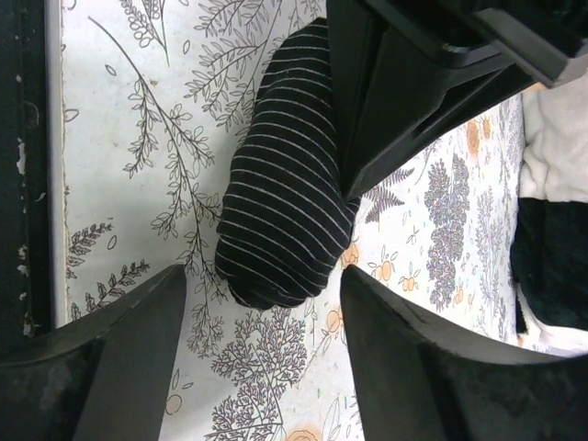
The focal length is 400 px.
1. Range to the spot at x=154, y=341? Tell me briefly.
10.7 centimetres or so.
2. Which is nearest the camera out of the spot at x=243, y=79 and the spot at x=45, y=128? Tell me briefly.
Should be the spot at x=45, y=128.
3. how far the spot at x=228, y=106 from the spot at x=85, y=181
Tell me briefly.
Close to 6.8 centimetres.
4. What's the straight distance from the spot at x=11, y=130 over to the spot at x=45, y=128? Tell me briefly.
About 0.9 centimetres, straight-line.
5. The spot at x=114, y=384 is how far from the camera? Tell me briefly.
Looks like 7.9 centimetres.
6. Say the depth of the spot at x=85, y=181. Answer in a sentence.
That's 12.4 centimetres.
7. i need the depth for the spot at x=11, y=130
Tell me briefly.
Roughly 10.7 centimetres.
